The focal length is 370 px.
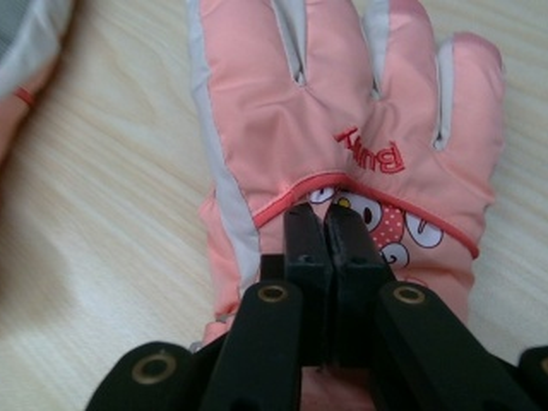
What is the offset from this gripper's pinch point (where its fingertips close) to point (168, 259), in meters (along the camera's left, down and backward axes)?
(0.053, 0.015, -0.036)

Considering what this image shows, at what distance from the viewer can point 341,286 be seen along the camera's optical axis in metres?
0.073

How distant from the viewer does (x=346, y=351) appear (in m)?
0.075

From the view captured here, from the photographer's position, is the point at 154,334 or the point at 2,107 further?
the point at 2,107

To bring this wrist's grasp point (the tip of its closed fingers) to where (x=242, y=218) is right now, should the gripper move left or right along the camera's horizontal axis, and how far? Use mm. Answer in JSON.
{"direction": "left", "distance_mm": 19}

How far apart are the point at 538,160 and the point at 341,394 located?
0.398 feet

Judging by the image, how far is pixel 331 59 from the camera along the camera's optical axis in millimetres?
103

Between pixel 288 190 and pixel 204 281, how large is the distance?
66 mm

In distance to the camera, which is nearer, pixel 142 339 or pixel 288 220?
pixel 288 220

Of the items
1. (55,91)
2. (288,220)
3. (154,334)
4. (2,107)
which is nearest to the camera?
(288,220)

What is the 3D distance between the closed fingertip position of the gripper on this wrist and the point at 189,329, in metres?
0.064

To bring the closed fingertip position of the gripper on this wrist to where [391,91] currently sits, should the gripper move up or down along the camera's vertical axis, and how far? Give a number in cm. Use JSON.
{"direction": "up", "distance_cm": 4.0}

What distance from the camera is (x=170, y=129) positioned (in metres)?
0.167

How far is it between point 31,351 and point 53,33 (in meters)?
0.142

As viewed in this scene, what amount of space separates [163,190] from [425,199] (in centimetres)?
10.5

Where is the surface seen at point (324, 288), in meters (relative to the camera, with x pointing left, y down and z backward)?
(-0.010, 0.017, -0.075)

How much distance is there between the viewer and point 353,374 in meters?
0.082

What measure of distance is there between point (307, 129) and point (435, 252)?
0.152ft

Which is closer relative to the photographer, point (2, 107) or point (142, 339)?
point (142, 339)

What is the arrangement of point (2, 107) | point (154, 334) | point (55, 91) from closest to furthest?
point (154, 334) < point (2, 107) < point (55, 91)

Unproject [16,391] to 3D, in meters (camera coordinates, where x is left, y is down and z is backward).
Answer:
(0.096, 0.069, -0.140)

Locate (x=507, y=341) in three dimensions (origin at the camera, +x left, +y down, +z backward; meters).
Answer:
(-0.079, 0.046, -0.124)

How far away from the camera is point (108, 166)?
0.165 metres

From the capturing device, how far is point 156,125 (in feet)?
0.554

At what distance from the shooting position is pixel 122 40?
187mm

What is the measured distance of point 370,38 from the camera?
11.9cm

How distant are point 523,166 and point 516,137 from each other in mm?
13
